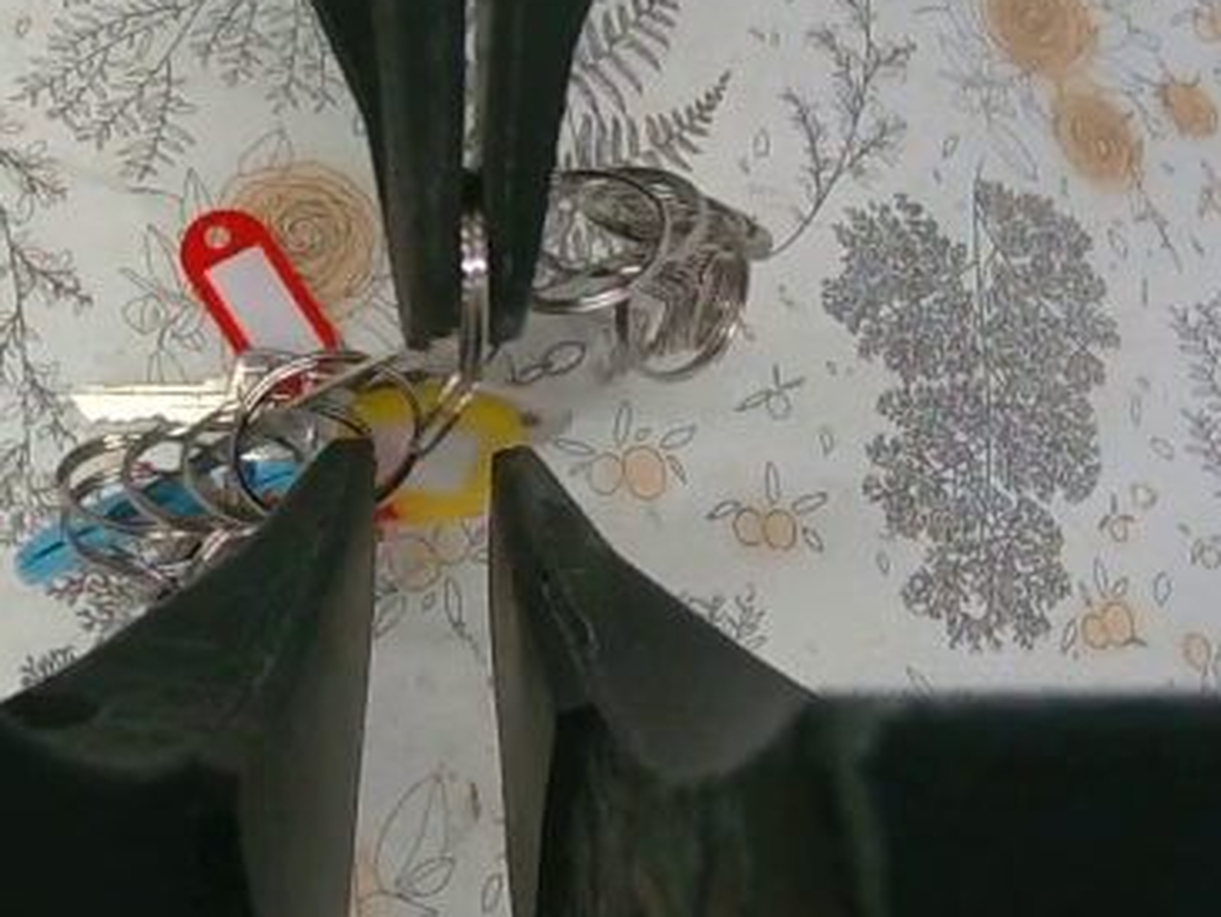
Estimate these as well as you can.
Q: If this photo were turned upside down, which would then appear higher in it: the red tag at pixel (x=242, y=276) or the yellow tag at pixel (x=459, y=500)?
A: the yellow tag
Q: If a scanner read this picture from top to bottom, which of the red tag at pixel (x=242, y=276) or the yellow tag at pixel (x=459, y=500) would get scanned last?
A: the yellow tag
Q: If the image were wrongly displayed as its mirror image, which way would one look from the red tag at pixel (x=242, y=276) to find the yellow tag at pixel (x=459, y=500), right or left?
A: left
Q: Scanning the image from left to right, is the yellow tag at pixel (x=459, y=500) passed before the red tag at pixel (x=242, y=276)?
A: no
